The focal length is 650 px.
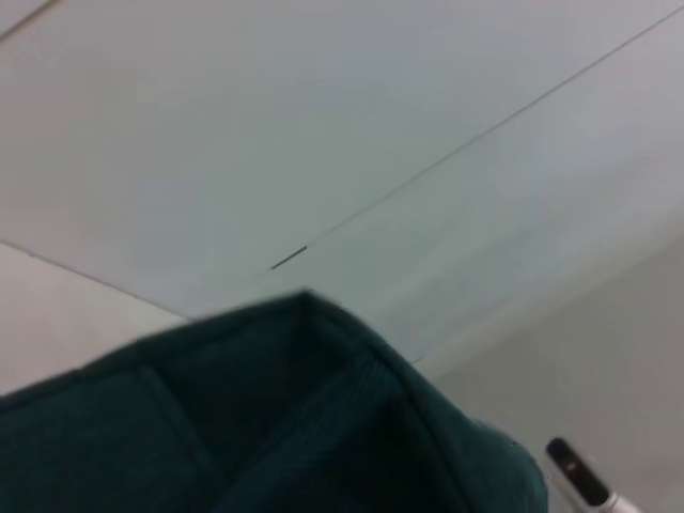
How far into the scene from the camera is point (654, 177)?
1047 mm

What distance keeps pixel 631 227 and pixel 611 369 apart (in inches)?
18.82

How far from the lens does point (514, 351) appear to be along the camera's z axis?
1.65m

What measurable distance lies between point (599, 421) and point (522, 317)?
0.33 metres

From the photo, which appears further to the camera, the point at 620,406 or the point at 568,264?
the point at 620,406

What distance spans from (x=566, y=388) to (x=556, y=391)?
2.6 cm

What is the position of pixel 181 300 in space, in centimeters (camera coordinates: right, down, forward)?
(-14.9, 4.0, 63.1)

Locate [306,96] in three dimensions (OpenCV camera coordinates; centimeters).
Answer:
(-2.1, -11.5, 46.1)

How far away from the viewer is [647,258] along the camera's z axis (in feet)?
5.29

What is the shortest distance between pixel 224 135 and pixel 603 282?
1.38 meters

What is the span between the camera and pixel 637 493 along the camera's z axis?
150.0 cm

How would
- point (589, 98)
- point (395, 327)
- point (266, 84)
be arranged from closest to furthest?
1. point (266, 84)
2. point (589, 98)
3. point (395, 327)

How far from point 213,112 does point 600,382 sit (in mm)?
1411

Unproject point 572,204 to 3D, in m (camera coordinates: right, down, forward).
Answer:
(0.347, -0.081, 0.960)

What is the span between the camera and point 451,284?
3.331 feet

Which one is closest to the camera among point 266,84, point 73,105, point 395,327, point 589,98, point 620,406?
point 73,105

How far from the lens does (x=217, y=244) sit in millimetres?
574

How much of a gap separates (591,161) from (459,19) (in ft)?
1.47

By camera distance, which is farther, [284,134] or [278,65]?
[284,134]

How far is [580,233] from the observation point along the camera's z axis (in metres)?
1.11

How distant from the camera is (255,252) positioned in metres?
0.62

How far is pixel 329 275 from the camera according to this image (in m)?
0.75
